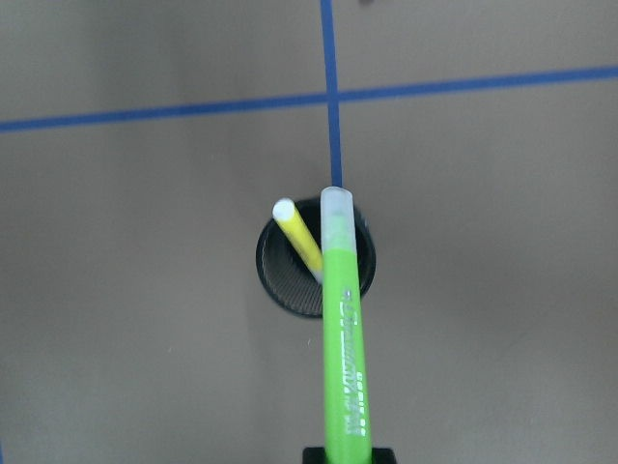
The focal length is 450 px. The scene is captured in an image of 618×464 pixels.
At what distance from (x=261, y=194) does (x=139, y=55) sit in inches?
7.01

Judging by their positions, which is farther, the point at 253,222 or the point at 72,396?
the point at 72,396

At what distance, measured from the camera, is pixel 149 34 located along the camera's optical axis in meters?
0.425

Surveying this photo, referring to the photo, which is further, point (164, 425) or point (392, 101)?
point (164, 425)

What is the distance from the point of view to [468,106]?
0.399m

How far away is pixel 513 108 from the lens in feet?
1.294

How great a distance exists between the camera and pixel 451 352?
1.402 ft

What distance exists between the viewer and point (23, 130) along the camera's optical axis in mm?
453

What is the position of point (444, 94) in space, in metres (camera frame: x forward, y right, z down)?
(0.399, 0.121, -0.122)

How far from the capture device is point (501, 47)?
0.389m

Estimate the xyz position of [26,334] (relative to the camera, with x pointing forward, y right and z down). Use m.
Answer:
(0.482, -0.307, 0.113)

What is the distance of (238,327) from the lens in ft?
1.479

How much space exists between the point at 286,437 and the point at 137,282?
0.221 m

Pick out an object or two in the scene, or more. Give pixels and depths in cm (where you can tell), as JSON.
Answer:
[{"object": "green pen", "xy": [347, 358], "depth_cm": 17.7}, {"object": "cup", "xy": [274, 281]}]

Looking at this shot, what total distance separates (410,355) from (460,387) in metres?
0.056

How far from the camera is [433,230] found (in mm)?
416

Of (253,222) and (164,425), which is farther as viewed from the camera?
(164,425)

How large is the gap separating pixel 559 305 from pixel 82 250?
1.546ft
